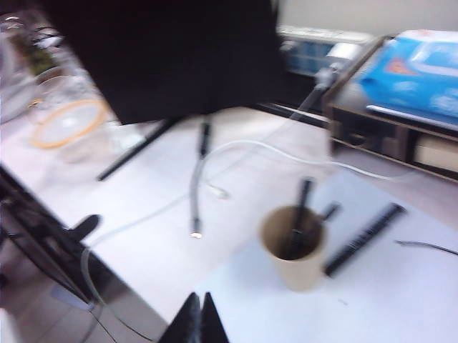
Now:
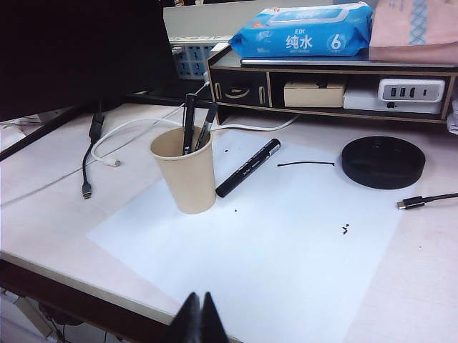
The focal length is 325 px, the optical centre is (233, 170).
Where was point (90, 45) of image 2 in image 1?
[202, 62]
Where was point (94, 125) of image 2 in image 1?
[201, 137]
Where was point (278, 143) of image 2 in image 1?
[399, 211]
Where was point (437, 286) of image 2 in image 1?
out of view
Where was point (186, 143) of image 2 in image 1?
[295, 225]
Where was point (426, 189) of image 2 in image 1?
out of view
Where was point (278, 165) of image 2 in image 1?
[398, 242]
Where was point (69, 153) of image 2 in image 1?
[180, 170]
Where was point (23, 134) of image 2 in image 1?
[140, 136]
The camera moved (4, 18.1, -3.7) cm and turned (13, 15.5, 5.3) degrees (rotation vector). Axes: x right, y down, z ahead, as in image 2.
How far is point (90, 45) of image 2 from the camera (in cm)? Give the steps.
Same point in image 1: (202, 62)
Lens distortion: small
Without the rotation = (202, 62) rotated by (-13, -15.5, -5.3) degrees = (105, 143)
Parallax in y = 143 - 45 = 98 px
Pixels from centre = 143 - 170 = -27 px
Depth = (focal length * move down - pixels from centre * move ahead) / parallax = (325 * 18.1 - (-27) * (-3.7)) / 98 = (5882.5 - 99.9) / 98 = 5782.6 / 98 = 59.0 cm
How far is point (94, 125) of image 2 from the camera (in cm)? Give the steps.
Same point in image 1: (201, 137)
Lens distortion: small
Without the rotation = (201, 137) rotated by (-13, -15.5, -5.3) degrees = (107, 219)
Parallax in y = 219 - 125 = 94 px
Pixels from centre = 219 - 170 = 49 px
Depth = (focal length * move down - pixels from centre * move ahead) / parallax = (325 * 18.1 - 49 * (-3.7)) / 94 = (5882.5 - (-181.3)) / 94 = 6063.8 / 94 = 64.5 cm
